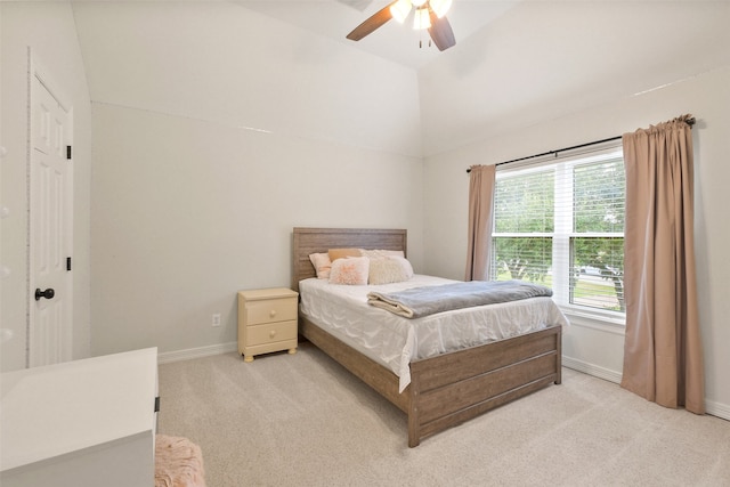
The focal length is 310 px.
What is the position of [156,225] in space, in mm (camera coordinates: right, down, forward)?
(-1973, -173, 2963)

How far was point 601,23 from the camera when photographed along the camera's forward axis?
7.58ft

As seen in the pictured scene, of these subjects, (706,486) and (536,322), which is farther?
(536,322)

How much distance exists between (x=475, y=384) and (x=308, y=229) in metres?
2.38

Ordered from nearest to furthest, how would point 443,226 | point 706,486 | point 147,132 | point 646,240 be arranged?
point 706,486 < point 646,240 < point 147,132 < point 443,226

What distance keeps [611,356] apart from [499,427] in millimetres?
1449

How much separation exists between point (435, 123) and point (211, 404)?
3.80 meters

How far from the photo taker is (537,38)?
2.62m

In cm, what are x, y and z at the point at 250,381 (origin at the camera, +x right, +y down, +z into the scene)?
(-96, 116, 262)

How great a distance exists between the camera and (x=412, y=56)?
10.8 feet

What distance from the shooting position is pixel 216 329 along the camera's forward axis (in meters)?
3.23

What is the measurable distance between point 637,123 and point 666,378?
1961 millimetres

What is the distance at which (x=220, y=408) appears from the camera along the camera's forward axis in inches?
86.5

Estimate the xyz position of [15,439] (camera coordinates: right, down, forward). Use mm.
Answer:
(-743, 417, 664)

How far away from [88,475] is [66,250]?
6.81ft

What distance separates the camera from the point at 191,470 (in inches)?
37.5

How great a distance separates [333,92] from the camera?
339cm

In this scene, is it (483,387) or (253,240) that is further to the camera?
(253,240)

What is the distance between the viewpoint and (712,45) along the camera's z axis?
2.11m

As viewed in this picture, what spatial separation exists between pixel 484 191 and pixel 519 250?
0.78m

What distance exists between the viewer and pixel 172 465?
0.95 meters

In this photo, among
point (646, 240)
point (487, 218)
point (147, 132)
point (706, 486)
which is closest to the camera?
point (706, 486)

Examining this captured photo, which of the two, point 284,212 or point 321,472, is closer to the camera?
point 321,472
